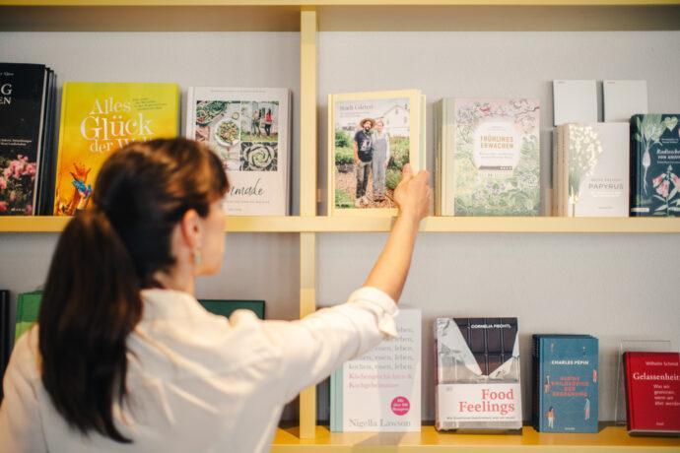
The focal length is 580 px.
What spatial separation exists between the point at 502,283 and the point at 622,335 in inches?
14.6

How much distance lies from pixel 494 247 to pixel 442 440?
56 centimetres

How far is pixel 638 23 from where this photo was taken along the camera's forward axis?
1.59 meters

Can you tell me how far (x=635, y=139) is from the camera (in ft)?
4.83

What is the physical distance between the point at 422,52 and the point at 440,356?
860 millimetres

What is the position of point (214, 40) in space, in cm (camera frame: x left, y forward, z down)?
(37, 169, -54)

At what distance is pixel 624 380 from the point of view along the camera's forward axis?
1554mm

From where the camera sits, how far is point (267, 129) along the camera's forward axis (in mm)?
1579

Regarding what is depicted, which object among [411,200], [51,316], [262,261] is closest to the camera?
[51,316]

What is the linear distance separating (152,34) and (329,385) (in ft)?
3.68

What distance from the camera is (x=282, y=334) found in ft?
3.26

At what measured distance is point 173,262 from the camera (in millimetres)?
972

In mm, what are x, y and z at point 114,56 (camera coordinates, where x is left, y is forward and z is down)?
(657, 1692, -496)

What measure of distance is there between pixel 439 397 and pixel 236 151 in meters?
0.84

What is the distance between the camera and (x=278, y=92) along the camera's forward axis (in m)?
1.58

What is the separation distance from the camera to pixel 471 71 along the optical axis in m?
1.67

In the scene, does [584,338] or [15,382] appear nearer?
[15,382]

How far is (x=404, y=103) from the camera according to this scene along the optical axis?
146 cm

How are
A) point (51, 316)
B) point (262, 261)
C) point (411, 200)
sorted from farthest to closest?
point (262, 261)
point (411, 200)
point (51, 316)

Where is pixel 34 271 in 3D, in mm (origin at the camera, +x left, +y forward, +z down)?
(885, 1677, 130)

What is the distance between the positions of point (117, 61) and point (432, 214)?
3.33 feet

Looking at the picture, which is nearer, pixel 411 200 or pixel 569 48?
pixel 411 200
